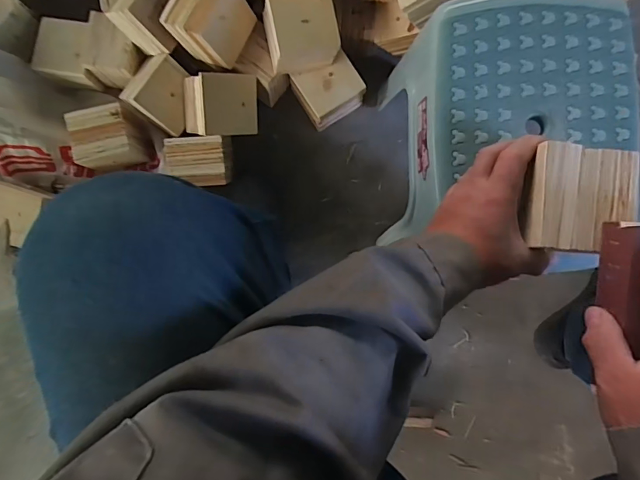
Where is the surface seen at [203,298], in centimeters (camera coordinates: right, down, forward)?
(-7.9, 3.9, 29.0)

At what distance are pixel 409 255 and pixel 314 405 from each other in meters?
0.16

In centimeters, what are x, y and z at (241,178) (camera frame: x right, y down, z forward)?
(-14.2, -11.2, 78.5)

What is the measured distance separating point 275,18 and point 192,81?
17.5 cm

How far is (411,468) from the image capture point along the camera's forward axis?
749 millimetres

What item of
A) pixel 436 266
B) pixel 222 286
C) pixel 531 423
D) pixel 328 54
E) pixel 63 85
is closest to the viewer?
pixel 222 286

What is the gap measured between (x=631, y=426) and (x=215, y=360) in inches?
11.51

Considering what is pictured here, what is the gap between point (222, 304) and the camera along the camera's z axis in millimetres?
302

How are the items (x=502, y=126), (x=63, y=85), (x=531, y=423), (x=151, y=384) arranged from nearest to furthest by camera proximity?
(x=151, y=384)
(x=502, y=126)
(x=531, y=423)
(x=63, y=85)

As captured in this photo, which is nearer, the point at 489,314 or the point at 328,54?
the point at 328,54

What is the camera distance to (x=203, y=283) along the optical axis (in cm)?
29.1

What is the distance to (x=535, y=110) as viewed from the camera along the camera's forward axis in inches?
19.11

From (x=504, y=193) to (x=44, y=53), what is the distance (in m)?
0.86

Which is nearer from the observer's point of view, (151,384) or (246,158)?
(151,384)

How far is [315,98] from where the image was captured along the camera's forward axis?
2.356ft

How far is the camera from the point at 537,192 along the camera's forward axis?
0.39m

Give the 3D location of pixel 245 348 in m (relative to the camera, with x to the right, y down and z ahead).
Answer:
(-0.044, 0.064, 0.254)

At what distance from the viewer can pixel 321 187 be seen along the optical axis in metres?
0.81

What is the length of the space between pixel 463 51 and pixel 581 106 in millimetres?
140

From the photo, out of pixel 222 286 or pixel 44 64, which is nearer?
pixel 222 286

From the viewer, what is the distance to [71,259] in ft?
0.81

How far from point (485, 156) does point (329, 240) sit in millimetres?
402

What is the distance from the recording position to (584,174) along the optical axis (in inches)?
15.20
